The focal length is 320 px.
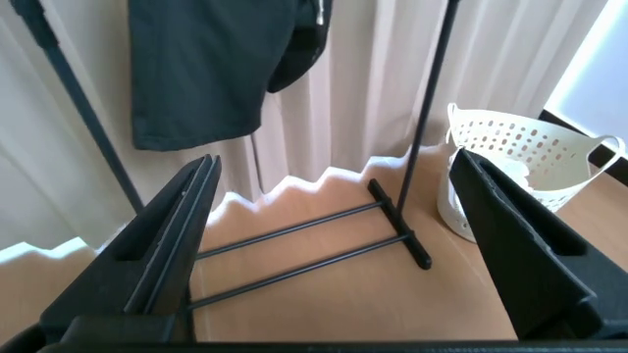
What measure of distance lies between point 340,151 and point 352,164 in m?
0.082

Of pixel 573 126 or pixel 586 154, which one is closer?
pixel 586 154

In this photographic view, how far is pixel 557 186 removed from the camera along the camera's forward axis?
3.382 feet

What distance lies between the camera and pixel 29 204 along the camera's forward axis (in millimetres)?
984

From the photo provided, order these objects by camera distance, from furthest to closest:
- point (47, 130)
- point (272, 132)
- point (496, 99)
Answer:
point (496, 99)
point (272, 132)
point (47, 130)

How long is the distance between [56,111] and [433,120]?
127.9 cm

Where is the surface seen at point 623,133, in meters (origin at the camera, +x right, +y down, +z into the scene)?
(1.230, -0.174, 1.250)

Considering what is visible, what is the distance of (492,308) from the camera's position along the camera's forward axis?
928 millimetres

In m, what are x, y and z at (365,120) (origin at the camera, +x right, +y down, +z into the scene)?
(0.201, -0.213, 1.183)

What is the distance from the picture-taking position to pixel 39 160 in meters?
0.879

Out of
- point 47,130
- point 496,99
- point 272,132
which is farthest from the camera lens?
point 496,99

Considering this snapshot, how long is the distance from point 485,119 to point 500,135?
92mm

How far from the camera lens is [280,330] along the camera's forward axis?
2.963 feet

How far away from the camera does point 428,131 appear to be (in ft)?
4.501

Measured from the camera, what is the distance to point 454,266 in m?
1.032

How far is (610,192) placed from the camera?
1251 millimetres

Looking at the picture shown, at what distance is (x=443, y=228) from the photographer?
3.760 feet

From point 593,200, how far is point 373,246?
35.39 inches

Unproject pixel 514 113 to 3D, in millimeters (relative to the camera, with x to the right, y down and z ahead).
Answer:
(952, -303, 1485)

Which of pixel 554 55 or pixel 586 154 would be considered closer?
pixel 586 154

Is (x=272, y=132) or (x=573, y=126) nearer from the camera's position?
(x=272, y=132)

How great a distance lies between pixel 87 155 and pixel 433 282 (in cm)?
111.5

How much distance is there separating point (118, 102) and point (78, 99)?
0.333m
